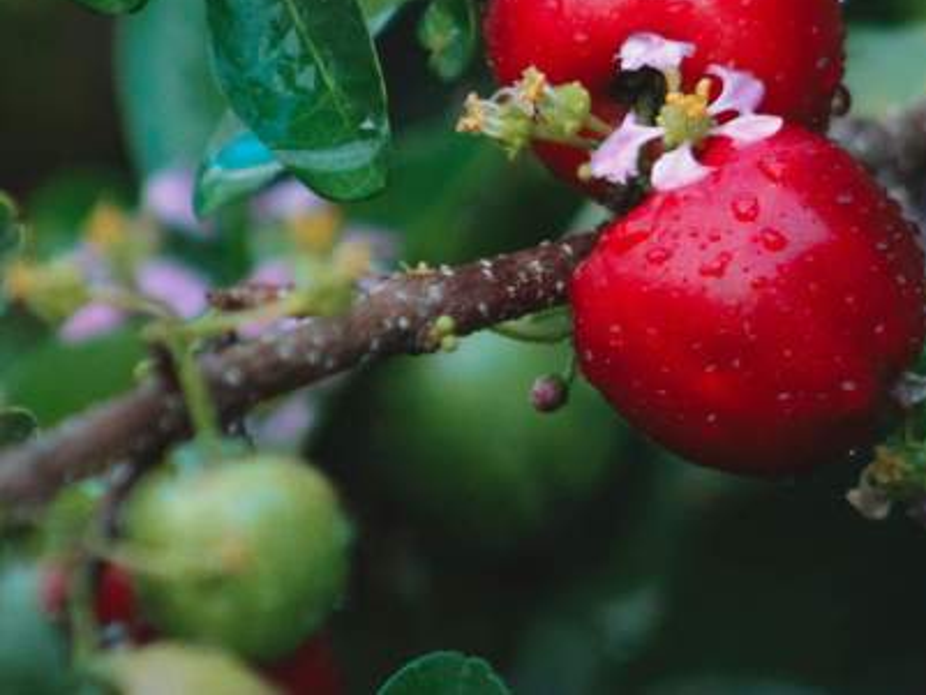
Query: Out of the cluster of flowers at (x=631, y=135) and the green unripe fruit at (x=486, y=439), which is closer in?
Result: cluster of flowers
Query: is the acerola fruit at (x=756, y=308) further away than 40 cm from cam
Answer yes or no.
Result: no
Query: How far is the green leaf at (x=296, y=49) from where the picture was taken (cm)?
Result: 19.2
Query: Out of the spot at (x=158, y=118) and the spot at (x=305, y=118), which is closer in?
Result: spot at (x=305, y=118)
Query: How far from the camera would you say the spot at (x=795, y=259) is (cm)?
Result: 18.0
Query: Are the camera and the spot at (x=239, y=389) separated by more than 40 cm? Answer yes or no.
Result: no
